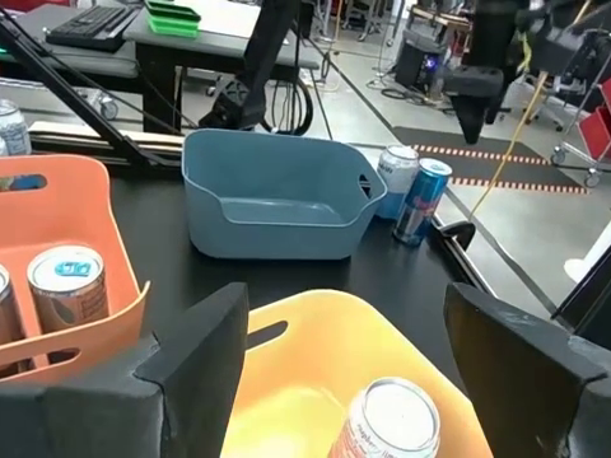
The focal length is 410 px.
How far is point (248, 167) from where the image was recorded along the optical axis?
67.4 cm

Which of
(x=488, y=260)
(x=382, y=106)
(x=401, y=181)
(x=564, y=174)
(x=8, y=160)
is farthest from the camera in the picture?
(x=382, y=106)

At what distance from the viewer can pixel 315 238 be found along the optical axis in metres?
0.574

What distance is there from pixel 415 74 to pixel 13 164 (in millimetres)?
4811

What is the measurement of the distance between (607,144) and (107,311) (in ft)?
13.387

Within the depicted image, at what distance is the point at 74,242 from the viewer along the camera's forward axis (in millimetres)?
507

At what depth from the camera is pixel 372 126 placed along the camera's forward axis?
3.634 metres

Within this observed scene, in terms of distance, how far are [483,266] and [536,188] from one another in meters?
1.412

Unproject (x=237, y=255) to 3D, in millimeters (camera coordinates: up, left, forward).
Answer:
(-35, 92, 563)

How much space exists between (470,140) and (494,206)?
8.368 feet

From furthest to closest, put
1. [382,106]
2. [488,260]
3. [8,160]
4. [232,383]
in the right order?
[382,106] > [488,260] > [8,160] > [232,383]

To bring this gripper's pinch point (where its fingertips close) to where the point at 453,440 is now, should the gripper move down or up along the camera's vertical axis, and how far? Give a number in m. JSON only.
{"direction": "down", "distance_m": 0.138}

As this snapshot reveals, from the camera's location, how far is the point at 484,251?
2334 mm

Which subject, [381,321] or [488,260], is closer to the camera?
[381,321]

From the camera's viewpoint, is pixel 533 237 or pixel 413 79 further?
pixel 413 79

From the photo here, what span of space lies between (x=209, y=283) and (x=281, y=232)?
11.5 cm

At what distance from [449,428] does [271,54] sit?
0.539 metres

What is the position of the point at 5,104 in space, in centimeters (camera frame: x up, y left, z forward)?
(16.6, 40.0, 54.7)

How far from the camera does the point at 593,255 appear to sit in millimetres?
2210

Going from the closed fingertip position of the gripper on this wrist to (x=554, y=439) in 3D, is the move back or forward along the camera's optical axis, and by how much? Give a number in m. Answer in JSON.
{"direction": "back", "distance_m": 0.043}

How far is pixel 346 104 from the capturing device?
13.099ft

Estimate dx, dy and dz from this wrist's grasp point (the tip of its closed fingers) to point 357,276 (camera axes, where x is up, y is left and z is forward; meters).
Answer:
(-0.050, -0.064, 0.491)

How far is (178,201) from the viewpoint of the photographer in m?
0.664

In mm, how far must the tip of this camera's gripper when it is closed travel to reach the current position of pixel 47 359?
272

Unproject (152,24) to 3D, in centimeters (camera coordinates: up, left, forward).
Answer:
(46.6, 35.0, 93.8)

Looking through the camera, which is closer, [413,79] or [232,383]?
[232,383]

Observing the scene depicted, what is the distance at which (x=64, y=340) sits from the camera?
279mm
